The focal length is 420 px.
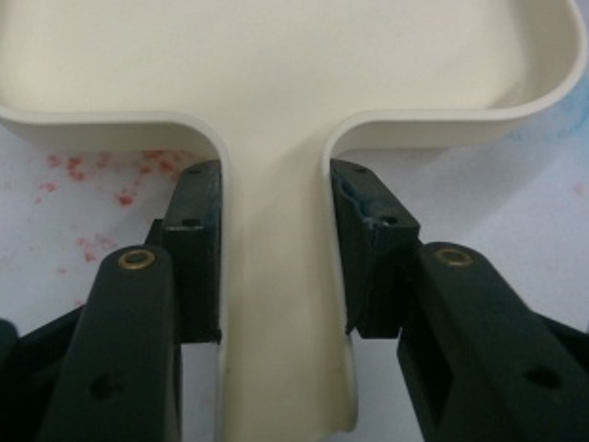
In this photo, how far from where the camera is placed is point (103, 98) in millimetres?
111

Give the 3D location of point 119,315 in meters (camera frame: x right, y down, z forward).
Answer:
(-0.025, 0.013, 0.056)

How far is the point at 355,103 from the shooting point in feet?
0.39

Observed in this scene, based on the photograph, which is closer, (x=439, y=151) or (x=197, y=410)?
(x=197, y=410)

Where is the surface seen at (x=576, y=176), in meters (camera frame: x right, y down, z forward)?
(0.094, -0.015, 0.148)

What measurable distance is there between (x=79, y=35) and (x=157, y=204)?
0.06 meters

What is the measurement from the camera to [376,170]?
139 millimetres

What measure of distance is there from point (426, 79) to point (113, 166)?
0.10 meters

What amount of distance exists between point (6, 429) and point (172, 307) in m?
0.03

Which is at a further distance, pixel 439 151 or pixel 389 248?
pixel 439 151

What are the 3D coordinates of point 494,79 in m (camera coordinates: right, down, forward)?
(0.058, -0.041, 0.126)

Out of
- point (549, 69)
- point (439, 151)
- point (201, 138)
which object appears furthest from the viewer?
point (439, 151)

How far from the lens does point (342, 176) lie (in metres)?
0.09

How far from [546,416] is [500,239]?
0.340 ft

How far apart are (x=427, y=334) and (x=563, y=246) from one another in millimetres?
98

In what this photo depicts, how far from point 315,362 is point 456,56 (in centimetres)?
9.7

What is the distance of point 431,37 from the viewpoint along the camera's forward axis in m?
0.13

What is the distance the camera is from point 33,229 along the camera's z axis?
12.5 cm

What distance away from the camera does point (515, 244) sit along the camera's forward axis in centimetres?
14.2

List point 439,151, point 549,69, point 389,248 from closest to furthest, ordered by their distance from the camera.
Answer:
point 389,248 < point 549,69 < point 439,151

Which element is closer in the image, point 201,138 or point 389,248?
point 389,248

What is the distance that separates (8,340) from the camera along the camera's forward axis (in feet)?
0.17

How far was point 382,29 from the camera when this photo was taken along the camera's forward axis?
12.8cm
